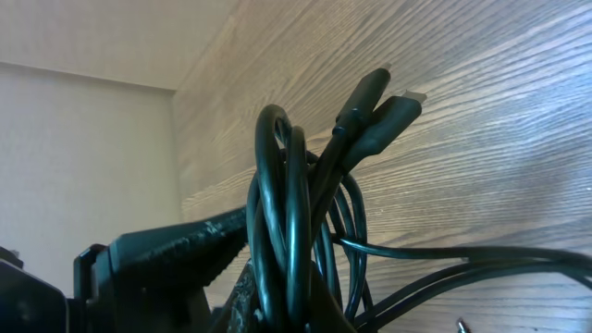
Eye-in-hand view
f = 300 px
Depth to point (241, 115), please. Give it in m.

0.669m

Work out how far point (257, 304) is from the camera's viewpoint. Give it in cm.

6.2cm

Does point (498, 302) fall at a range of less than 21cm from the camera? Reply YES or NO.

NO

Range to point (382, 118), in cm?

9.7cm

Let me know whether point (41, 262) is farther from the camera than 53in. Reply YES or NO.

NO

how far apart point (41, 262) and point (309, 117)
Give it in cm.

80.5cm

